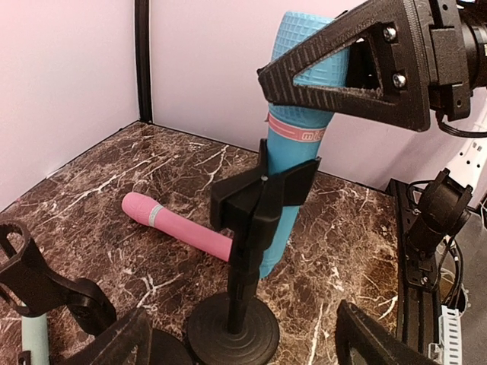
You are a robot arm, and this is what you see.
During a left-to-right gripper sweep in the camera's view, is the pink microphone at (139, 207) reached after or before the gripper's present spot?
Options: after | before
Answer: before
If a scanner moves across this frame left to right, which of the pink microphone at (139, 207) or the blue microphone at (297, 128) gets scanned earlier?
Options: the pink microphone | the blue microphone
Answer: the pink microphone
If the robot must leave behind whichever item appears nearer the bottom of the photo, which of the pink microphone at (139, 207) or the blue microphone at (297, 128) does it take?
Options: the blue microphone | the pink microphone
Answer: the blue microphone
